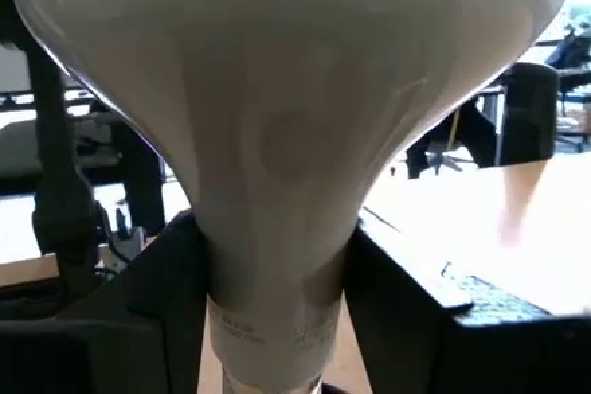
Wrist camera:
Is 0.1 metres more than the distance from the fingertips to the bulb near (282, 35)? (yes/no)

Yes.

